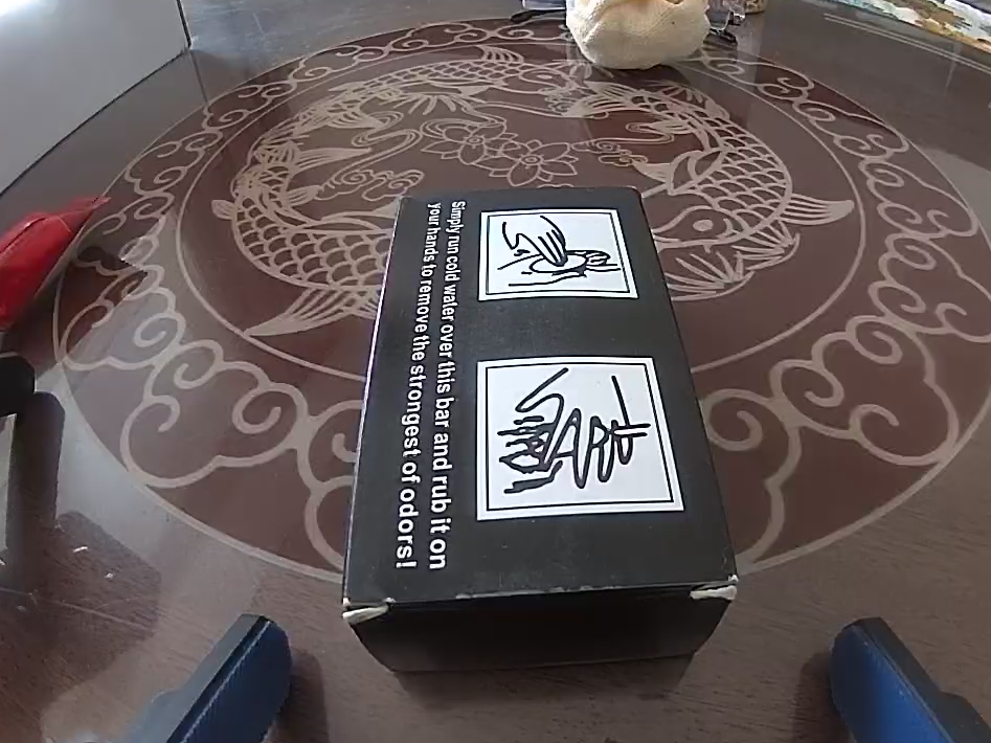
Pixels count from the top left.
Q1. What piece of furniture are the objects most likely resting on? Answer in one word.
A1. Table

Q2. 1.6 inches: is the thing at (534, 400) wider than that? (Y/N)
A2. Y

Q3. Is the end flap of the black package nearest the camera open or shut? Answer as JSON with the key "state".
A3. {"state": "shut"}

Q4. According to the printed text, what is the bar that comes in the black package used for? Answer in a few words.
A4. Removing odors from hands

